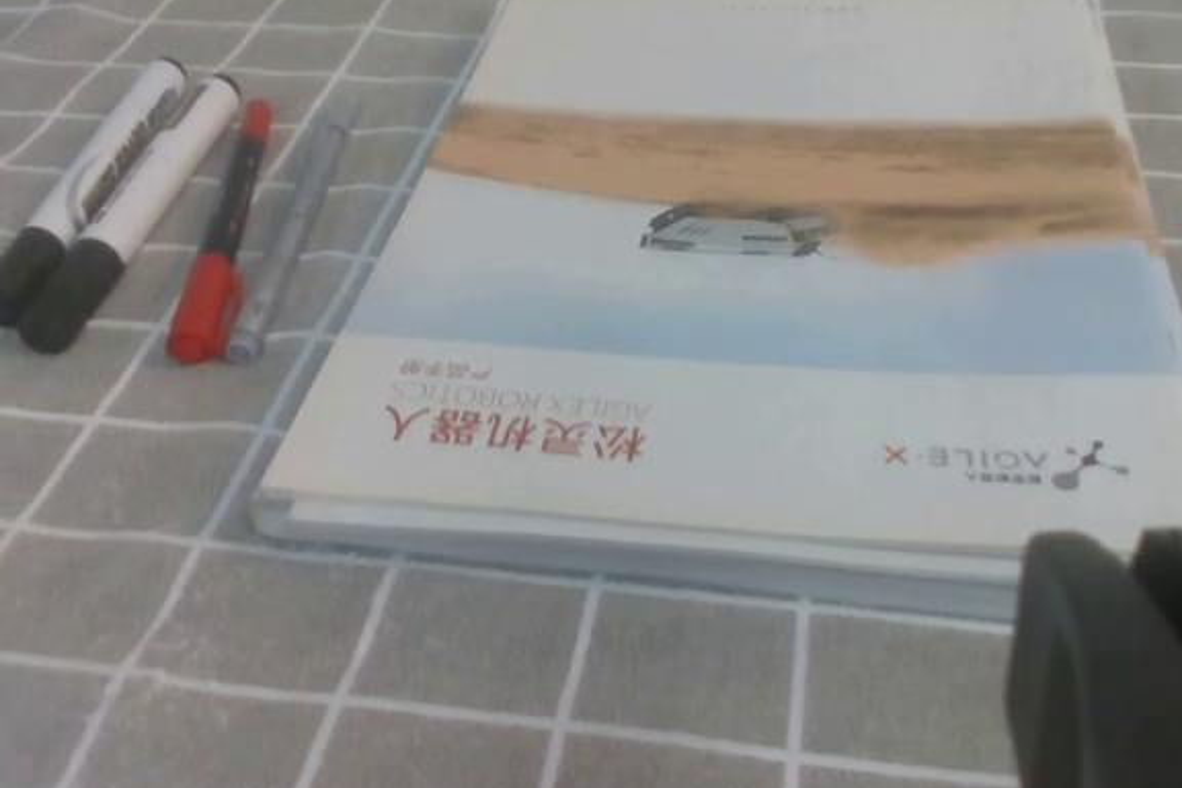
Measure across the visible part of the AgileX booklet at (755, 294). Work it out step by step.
Real size ≈ 21.5 cm
Endpoints: (363, 289), (1175, 301)
Size in the image = sqrt((1175 - 363)^2 + (301 - 289)^2) = 812 px
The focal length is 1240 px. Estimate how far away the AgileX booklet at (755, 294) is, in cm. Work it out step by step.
Distance = focal length * real size / size in the image = 1240 * 21.5 / 812 = 32.8 cm
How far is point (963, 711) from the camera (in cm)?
25.5
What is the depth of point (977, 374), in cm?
30.6
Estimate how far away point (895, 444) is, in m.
0.290
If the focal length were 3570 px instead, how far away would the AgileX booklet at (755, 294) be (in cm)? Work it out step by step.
Distance = focal length * real size / size in the image = 3570 * 21.5 / 812 = 94.5 cm
